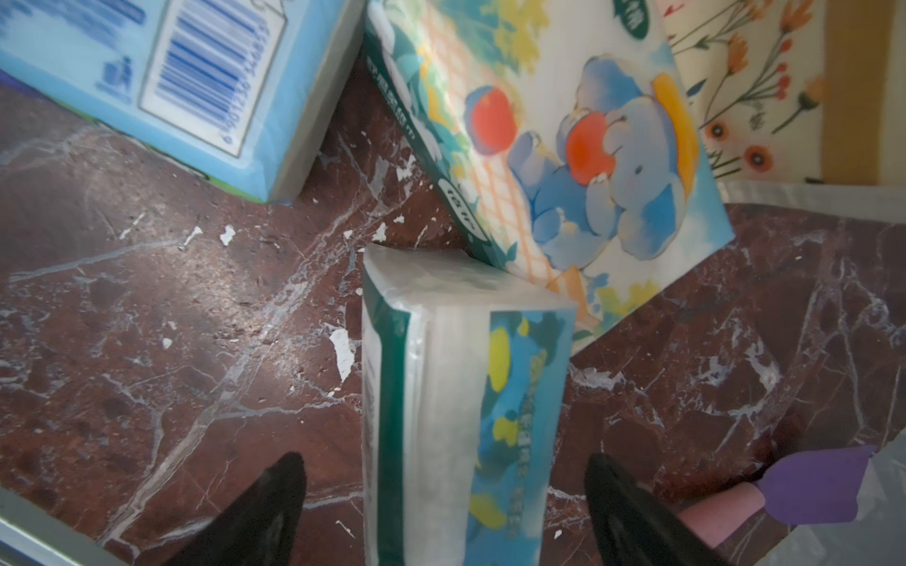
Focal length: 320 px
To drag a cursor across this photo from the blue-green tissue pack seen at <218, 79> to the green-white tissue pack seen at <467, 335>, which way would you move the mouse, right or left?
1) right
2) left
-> 1) right
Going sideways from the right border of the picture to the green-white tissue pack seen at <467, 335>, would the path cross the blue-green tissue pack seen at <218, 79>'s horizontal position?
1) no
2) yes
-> 1) no
